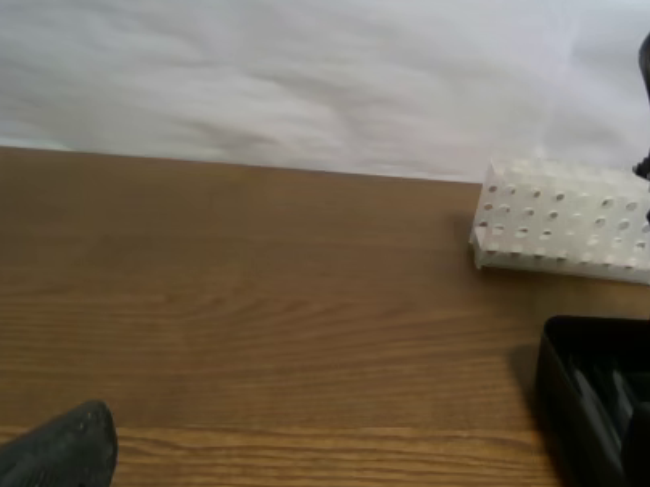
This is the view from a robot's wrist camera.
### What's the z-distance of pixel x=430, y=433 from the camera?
Close to 308 millimeters.

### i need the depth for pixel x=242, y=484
Looks like 274 millimeters.

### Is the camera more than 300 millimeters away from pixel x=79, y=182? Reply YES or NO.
YES

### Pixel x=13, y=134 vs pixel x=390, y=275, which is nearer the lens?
Pixel x=390, y=275 is nearer the lens.

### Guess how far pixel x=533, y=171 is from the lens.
455 millimeters, roughly.

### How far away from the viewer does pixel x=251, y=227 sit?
Roughly 507 millimeters.

